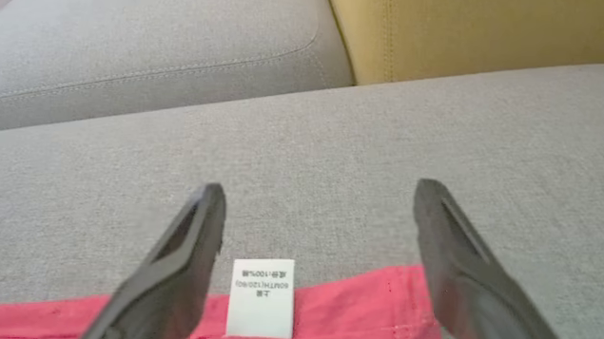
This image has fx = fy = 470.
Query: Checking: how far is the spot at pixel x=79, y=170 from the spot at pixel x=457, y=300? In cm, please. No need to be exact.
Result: 29 centimeters
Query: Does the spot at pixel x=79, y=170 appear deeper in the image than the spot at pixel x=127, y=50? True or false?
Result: False
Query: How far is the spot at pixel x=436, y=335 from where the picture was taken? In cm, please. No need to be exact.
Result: 18 centimeters
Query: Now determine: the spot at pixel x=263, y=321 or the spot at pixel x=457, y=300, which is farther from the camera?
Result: The spot at pixel x=263, y=321
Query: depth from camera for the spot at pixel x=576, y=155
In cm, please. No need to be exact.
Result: 27 centimeters
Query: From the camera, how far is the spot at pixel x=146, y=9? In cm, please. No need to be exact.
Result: 61 centimeters
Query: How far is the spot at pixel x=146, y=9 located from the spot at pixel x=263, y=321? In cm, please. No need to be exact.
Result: 53 centimeters
